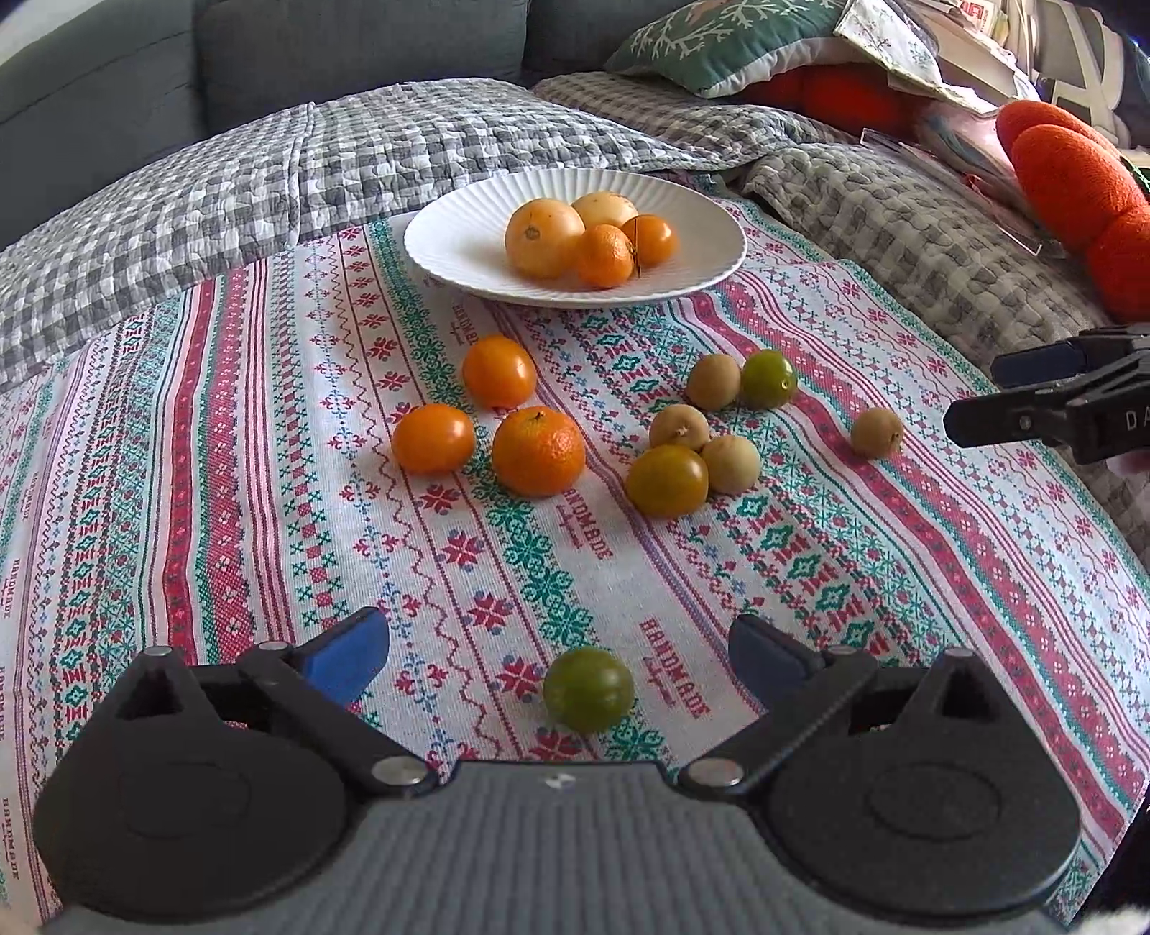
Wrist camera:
I'm curious how wide the smooth orange fruit at (537, 446) is. Report lengths in mm.
36 mm
what is distance of the smooth orange fruit at (537, 446) to the camera
Report lengths in mm.
204 mm
